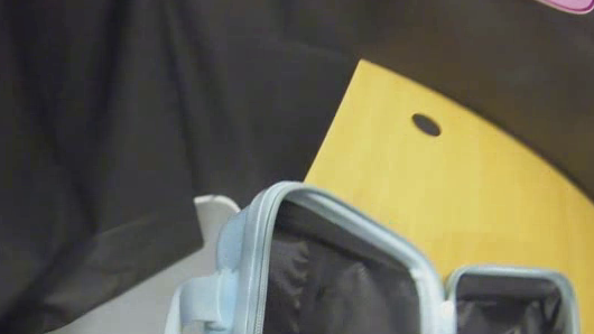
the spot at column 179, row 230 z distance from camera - 38 inches
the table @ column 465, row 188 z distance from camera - 19 inches
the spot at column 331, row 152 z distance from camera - 18 inches
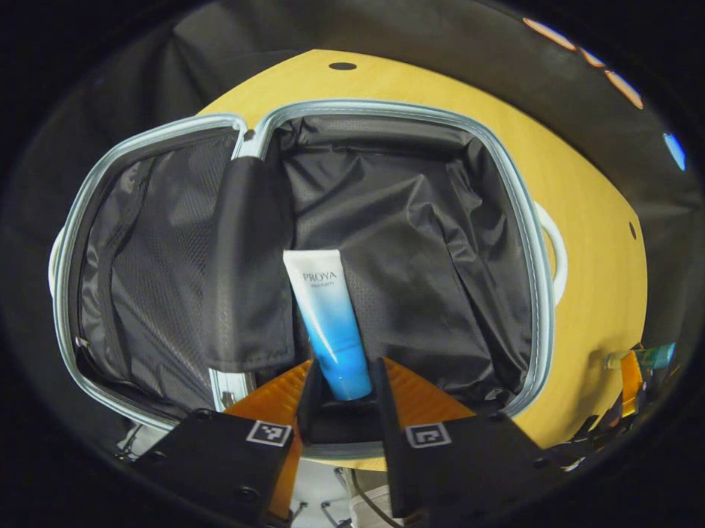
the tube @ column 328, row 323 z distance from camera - 6 inches
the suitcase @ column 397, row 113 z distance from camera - 7 inches
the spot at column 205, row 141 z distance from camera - 7 inches
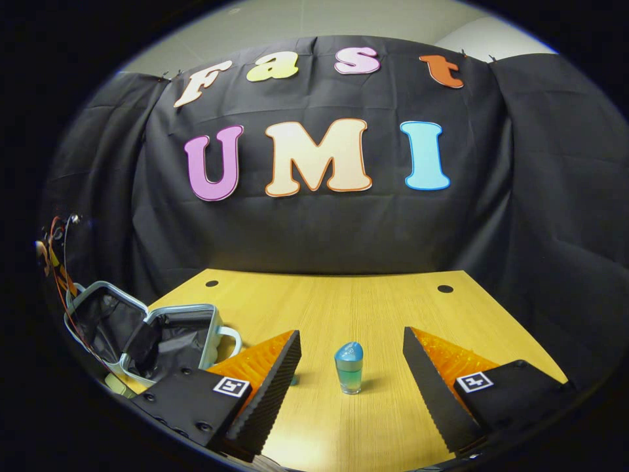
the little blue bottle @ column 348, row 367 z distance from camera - 9 inches
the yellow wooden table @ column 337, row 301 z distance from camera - 23 inches
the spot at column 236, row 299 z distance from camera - 24 inches
